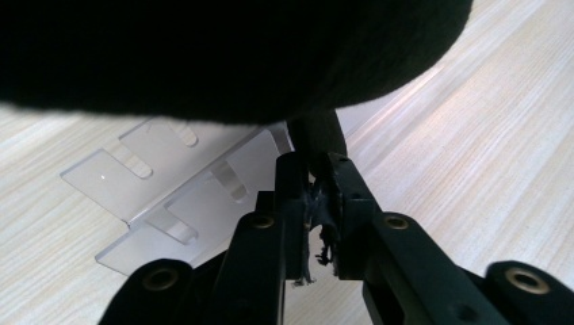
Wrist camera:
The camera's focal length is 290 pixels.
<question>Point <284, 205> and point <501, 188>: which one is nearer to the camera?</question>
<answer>Point <284, 205>, by the look of it.</answer>
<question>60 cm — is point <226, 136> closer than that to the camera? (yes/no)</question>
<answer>Yes.</answer>
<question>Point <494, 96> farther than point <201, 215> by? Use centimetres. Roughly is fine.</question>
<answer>Roughly 8 cm farther from the camera.</answer>
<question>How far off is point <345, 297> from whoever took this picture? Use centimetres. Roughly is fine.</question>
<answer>Somewhere near 17 cm.</answer>
